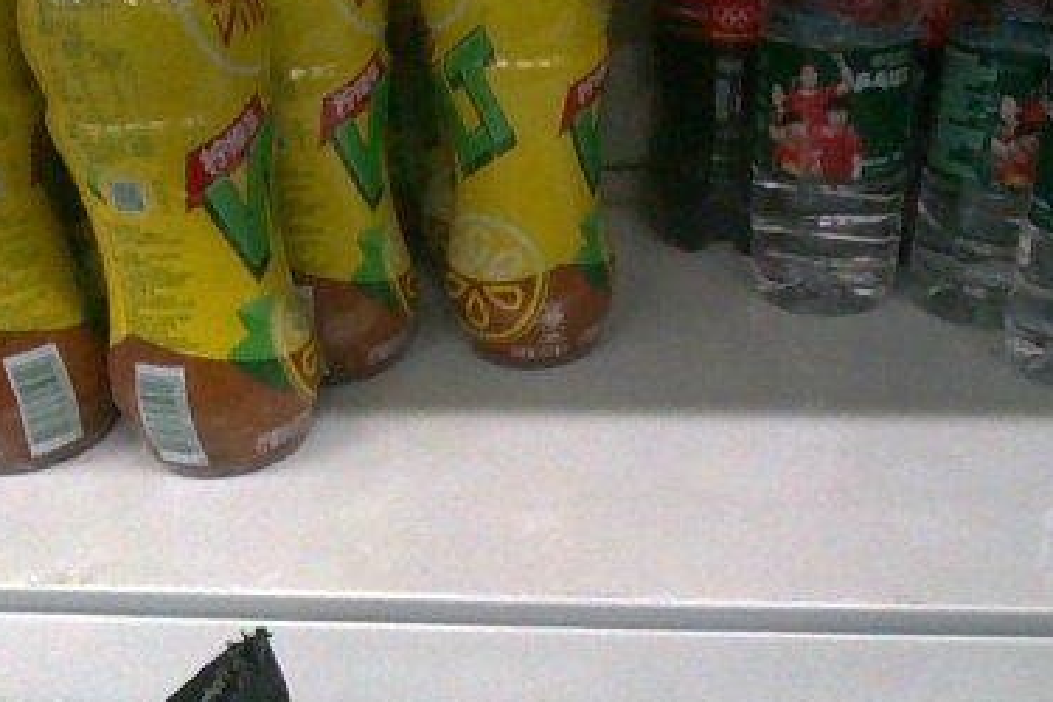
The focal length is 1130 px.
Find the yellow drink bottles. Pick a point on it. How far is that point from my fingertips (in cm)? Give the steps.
Where the fingertips would meet: at (734, 691), depth ~ 10.0 cm
Yellow drink bottles: at (167, 127), depth ~ 31.2 cm
Forward = object depth - fingertip depth = 31.2 - 10.0 = 21.2 cm
Right of the fingertips ~ -13.9 cm
Down from the fingertips ~ -10.9 cm
Total distance = sqrt(forward**2 + right**2 + down**2) = sqrt(21.2**2 + (-13.9)**2 + (-10.9)**2) = 27.6 cm
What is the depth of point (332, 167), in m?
0.39
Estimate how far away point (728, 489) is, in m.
0.37
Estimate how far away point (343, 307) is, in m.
0.41
